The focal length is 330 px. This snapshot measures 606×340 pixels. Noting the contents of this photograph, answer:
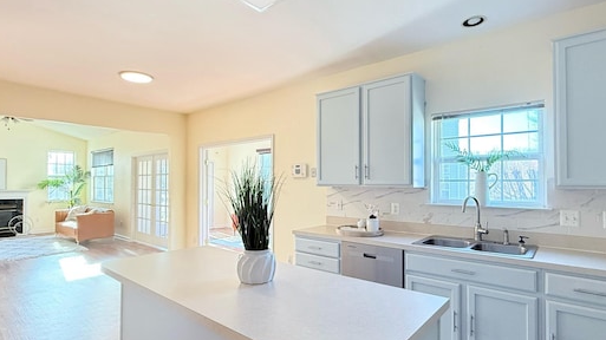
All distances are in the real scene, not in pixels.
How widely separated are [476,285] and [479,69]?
1695 millimetres

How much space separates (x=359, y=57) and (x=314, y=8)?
3.19 ft

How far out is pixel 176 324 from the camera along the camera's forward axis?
140 cm

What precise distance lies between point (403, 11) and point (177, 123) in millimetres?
4401

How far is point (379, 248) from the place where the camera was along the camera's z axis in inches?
101

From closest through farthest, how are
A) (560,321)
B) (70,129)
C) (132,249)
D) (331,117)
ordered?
(560,321) < (331,117) < (132,249) < (70,129)

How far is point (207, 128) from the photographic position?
532 centimetres

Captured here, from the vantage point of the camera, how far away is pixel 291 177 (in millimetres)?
3997

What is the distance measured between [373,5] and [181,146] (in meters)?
4.38

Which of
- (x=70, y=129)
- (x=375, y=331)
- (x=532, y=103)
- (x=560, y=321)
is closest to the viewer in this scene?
(x=375, y=331)

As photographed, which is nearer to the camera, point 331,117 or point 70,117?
point 331,117

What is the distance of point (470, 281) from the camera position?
2144 millimetres

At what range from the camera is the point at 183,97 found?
15.1ft

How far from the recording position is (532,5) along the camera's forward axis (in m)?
2.20

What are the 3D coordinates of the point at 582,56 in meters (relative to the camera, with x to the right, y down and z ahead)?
(1.72, -0.70, 2.00)

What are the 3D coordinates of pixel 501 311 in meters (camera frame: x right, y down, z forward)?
(1.26, 0.89, 2.02)

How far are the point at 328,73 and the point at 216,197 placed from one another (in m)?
6.42

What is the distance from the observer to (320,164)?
3.34 m

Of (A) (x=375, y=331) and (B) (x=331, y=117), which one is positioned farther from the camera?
(B) (x=331, y=117)

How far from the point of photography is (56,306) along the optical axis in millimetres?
3505

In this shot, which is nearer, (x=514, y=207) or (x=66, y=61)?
(x=514, y=207)

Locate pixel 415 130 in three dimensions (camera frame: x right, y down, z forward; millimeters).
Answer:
(954, -333, 2775)

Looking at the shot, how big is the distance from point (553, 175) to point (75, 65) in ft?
14.3
